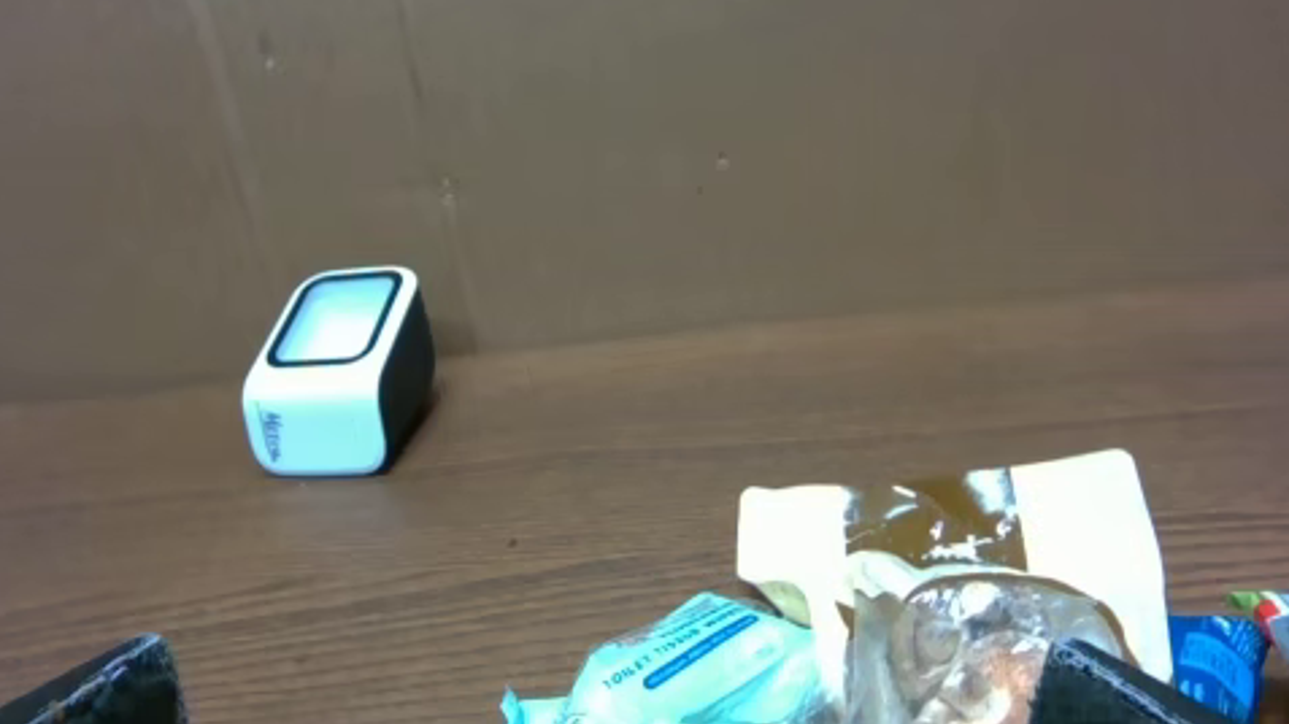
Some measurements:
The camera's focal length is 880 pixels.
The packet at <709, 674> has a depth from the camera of 0.289 meters.
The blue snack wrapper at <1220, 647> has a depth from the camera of 0.267 meters.
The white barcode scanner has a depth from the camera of 0.501 meters.
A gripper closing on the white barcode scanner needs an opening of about 0.113 meters.
